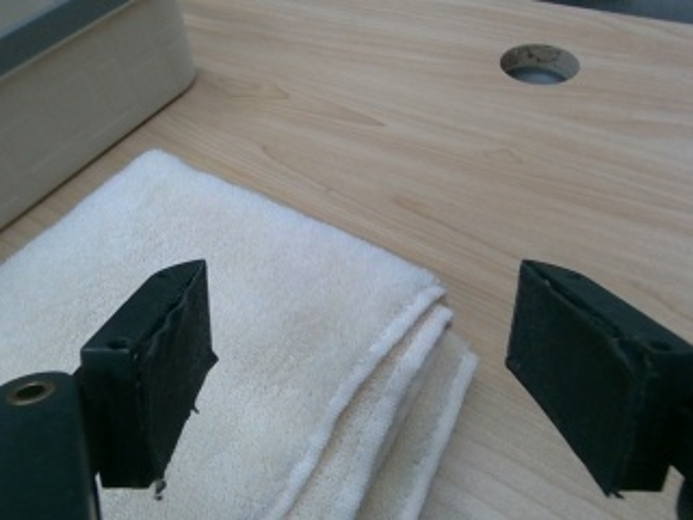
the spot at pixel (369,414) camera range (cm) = 13.7
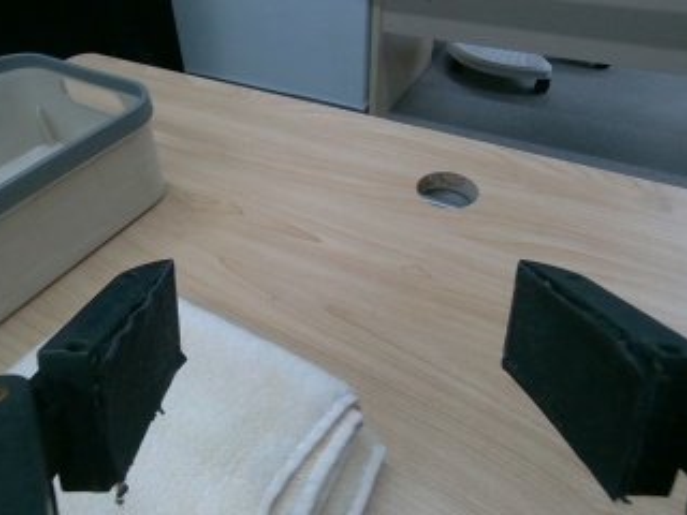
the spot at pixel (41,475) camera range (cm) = 4.6
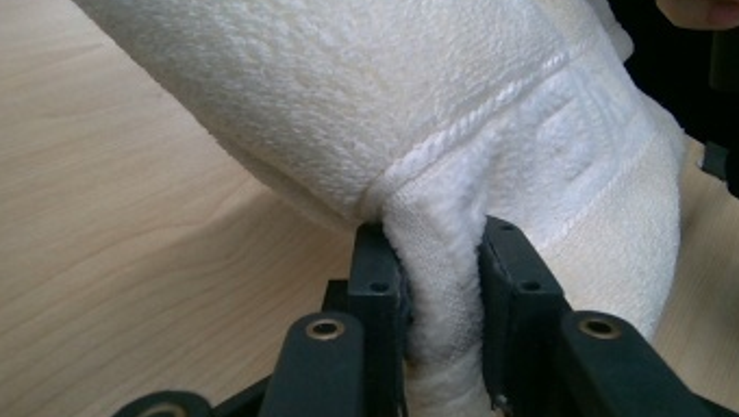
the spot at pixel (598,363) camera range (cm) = 6.0
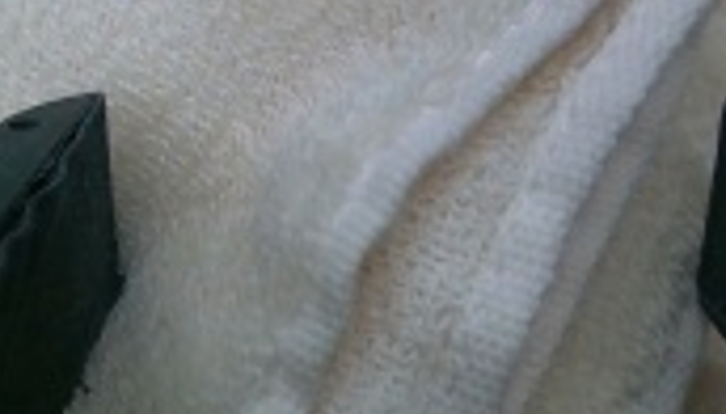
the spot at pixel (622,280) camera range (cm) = 9.0
